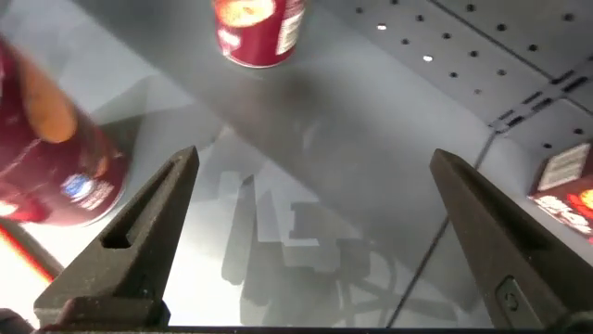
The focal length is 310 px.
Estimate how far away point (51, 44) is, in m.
0.24
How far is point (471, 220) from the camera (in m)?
0.09
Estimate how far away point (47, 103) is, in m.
0.11
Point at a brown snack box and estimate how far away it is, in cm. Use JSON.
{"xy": [565, 186], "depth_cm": 22.4}
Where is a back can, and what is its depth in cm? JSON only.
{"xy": [259, 32], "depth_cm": 22.8}
